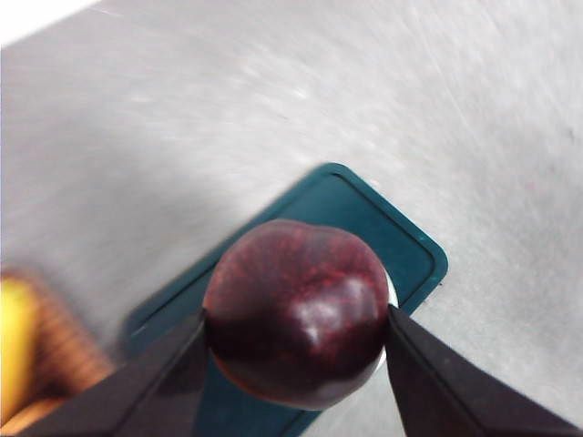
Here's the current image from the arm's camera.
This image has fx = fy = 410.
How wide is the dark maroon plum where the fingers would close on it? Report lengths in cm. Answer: roughly 5.3 cm
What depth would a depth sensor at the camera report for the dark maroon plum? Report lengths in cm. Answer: roughly 10.9 cm
